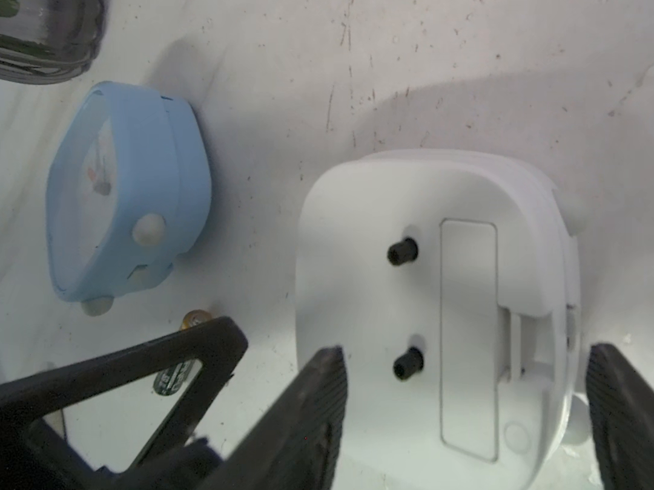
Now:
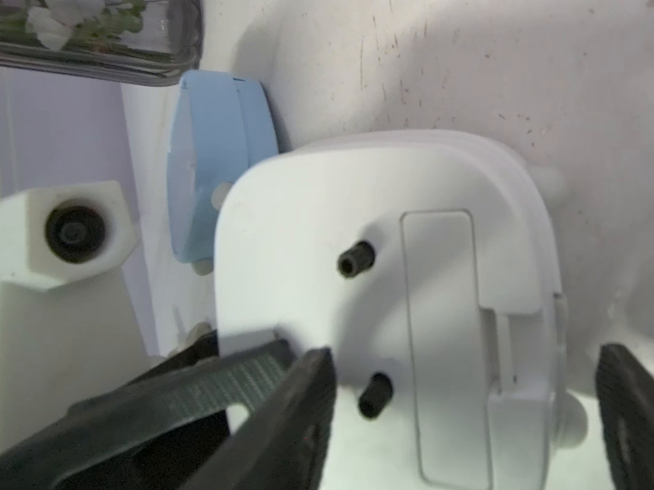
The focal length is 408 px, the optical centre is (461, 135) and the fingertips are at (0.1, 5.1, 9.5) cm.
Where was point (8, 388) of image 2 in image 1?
out of view
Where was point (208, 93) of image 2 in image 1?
[130, 108]
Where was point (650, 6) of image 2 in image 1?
[610, 115]
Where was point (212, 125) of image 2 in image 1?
[137, 144]
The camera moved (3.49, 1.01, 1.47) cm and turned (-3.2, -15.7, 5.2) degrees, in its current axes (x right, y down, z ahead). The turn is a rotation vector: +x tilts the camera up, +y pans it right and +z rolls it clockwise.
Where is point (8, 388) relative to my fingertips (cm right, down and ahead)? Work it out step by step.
Match in image 1: out of view, so can't triangulate
Depth ≈ 12.5 cm
Right of the camera ≈ -14.0 cm
Down from the camera ≈ 7.3 cm
From the fingertips = (right, down, depth) - fingertips = (-14.0, 7.3, 12.5) - (0.1, 5.1, 9.5) = (-14.1, 2.2, 3.0) cm
Is that point where the fingertips would close? no
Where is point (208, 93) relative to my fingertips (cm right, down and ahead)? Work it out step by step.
Match in image 1: (130, 108)
Lens distortion: small
With the camera's turn undone = (130, 108) rotated by (3.2, 15.7, -5.2) degrees = (282, 112)
Parallax in x = 282 - 208 = 74 px
Pixels from centre = 282 - 461 = -179 px
Depth = (focal length * move right - pixels from centre * move ahead) / parallax = (408 * 3.49 - (-179) * 1.47) / 74 = (1423.92 - (-263.13)) / 74 = 1687.05 / 74 = 22.8 cm
Right of the camera ≈ -14.3 cm
Down from the camera ≈ -2.2 cm
From the fingertips = (right, down, depth) - fingertips = (-14.3, -2.2, 22.8) - (0.1, 5.1, 9.5) = (-14.4, -7.3, 13.3) cm
Is that point where the fingertips would close? no
